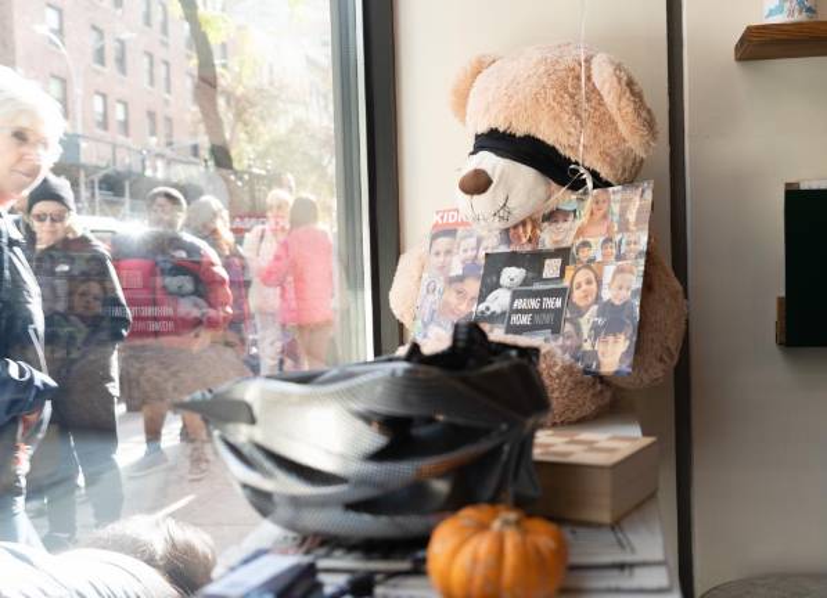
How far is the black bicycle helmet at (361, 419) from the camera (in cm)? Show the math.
Edge pixels: (231, 475), (548, 393)
Real span ≈ 29.5 cm
Apparent span = √((548 − 231)² + (475 − 393)²) = 327 px
Focal length ≈ 830 px
Distance from the camera = focal length × real span ÷ apparent span = 830 × 29.5 ÷ 327 = 74.9 cm
